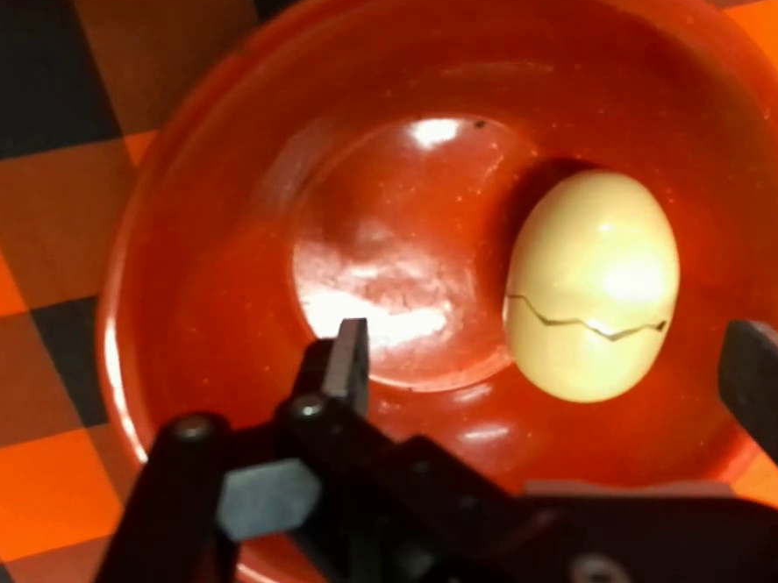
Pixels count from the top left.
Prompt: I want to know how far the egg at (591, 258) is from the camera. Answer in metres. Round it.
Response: Estimated at 0.16 m.

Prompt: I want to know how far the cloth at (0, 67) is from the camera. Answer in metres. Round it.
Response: Estimated at 0.16 m.

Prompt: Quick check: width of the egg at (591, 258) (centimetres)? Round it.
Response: 4 cm

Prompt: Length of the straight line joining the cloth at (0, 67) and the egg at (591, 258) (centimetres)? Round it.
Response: It's about 15 cm.

